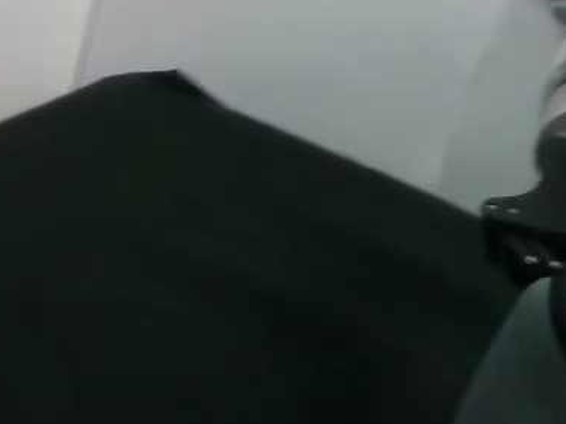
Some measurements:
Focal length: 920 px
Of pixel x=86, y=125 and pixel x=18, y=323, the camera is closer to pixel x=18, y=323.
A straight line from pixel x=86, y=125 to pixel x=189, y=174 would be 104 mm long.
Along the camera's viewing axis, pixel x=356, y=98 is 937 mm out.
The camera sees pixel x=189, y=174 at a depth of 797 mm.
The distance between the camera and pixel x=178, y=267 comes out to 664 mm.
In this image, the depth of pixel x=192, y=47 is roughly 948 mm.
A straight line from pixel x=178, y=267 to pixel x=18, y=323 would be 135 mm long.
In this image, the depth of pixel x=113, y=98 is roughly 883 mm.
